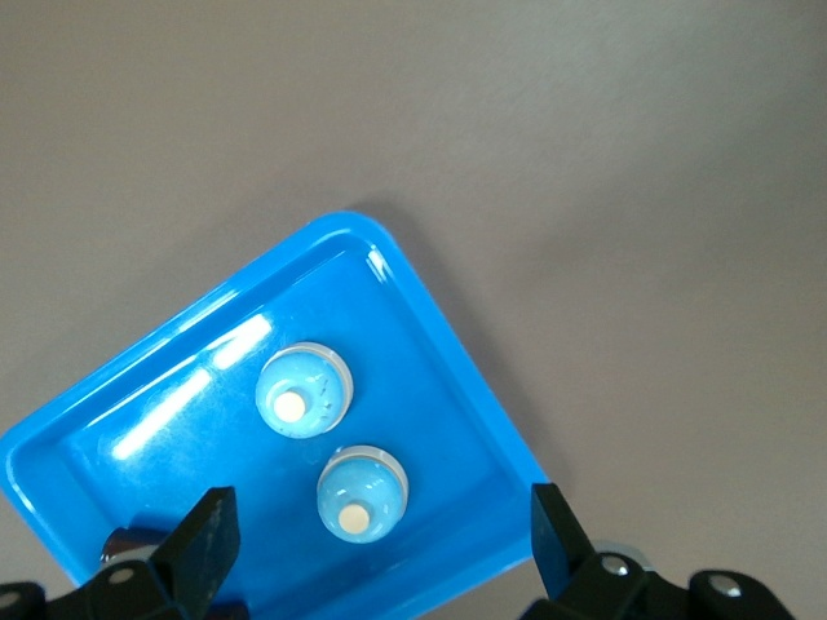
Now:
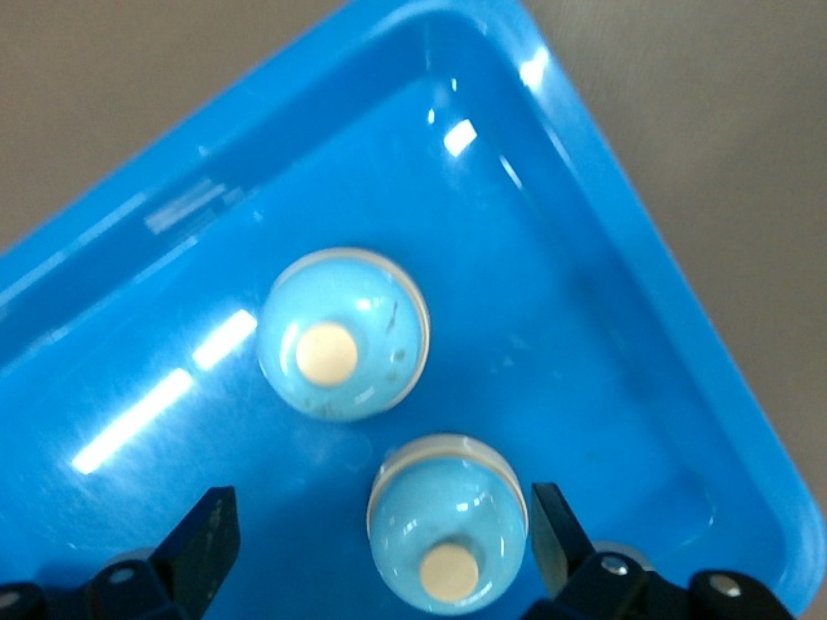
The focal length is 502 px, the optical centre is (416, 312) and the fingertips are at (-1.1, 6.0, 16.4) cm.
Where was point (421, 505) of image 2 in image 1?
[342, 484]
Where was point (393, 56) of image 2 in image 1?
[326, 251]
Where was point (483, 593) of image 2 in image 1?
[376, 532]
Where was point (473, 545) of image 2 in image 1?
[367, 505]
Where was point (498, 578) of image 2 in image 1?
[384, 524]
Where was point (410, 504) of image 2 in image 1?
[337, 483]
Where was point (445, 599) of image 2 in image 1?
[351, 534]
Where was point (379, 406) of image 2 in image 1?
[321, 430]
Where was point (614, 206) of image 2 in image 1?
[436, 331]
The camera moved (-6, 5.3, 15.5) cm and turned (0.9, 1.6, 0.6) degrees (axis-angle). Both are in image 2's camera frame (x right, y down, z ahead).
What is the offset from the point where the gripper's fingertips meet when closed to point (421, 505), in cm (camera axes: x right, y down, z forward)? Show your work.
Same point in image 1: (342, 484)
Lens distortion: small
With the camera's turn undone = (342, 484) rotated by (-0.9, -1.6, -0.6) degrees = (329, 495)
Disparity in x = 329 - 421 = -92 px
Pixels from centre = 329 - 416 = -87 px
Depth = (focal length * move right - pixels from centre * move ahead) / disparity = (502 * (-6) - (-87) * 15.5) / (-92) = (-3012 - (-1348.5)) / (-92) = -1663.5 / (-92) = 18.1 cm
Right of the camera = (x - centre x) * depth / focal length = (421 - 416) * 18.1 / 502 = 0.2 cm
Down from the camera = (y - centre y) * depth / focal length = (505 - 312) * 18.1 / 502 = 7.0 cm
Offset = (right, down, depth) - fingertips = (0.2, 7.0, 18.1) - (-1.1, 6.0, 16.4) = (1.3, 1.0, 1.7) cm
Between the fingers? maybe
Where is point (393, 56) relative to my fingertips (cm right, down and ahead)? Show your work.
Same point in image 1: (326, 251)
Lens distortion: small
With the camera's turn undone = (326, 251) rotated by (-0.9, -1.6, -0.6) degrees = (311, 260)
Disparity in y = 260 - 56 = 204 px
Pixels from centre = 260 - 312 = -52 px
Depth = (focal length * move down - pixels from centre * move ahead) / disparity = (502 * 5.3 - (-52) * 15.5) / 204 = (2660.6 - (-806)) / 204 = 3466.6 / 204 = 17.0 cm
Right of the camera = (x - centre x) * depth / focal length = (393 - 416) * 17.0 / 502 = -0.8 cm
Down from the camera = (y - centre y) * depth / focal length = (56 - 312) * 17.0 / 502 = -8.7 cm
Offset = (right, down, depth) - fingertips = (-0.8, -8.7, 17.0) - (-1.1, 6.0, 16.4) = (0.3, -14.7, 0.6) cm
Between the fingers? no
